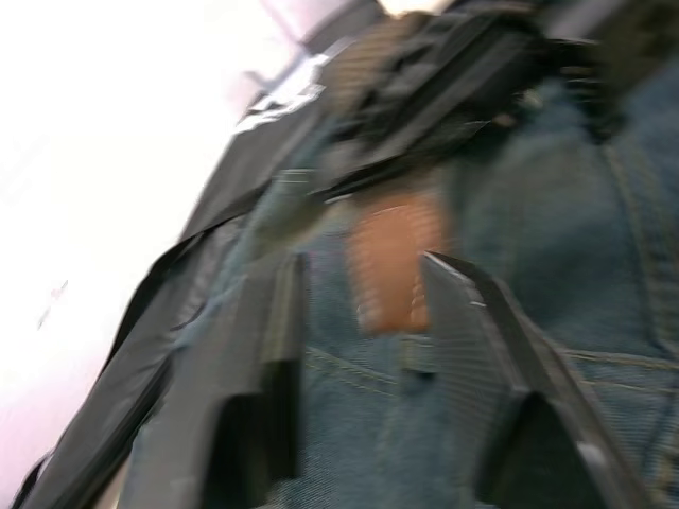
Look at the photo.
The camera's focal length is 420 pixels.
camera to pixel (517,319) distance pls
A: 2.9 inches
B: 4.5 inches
A
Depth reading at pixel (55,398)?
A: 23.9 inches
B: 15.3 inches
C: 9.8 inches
B
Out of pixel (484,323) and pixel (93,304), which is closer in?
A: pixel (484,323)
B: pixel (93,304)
A
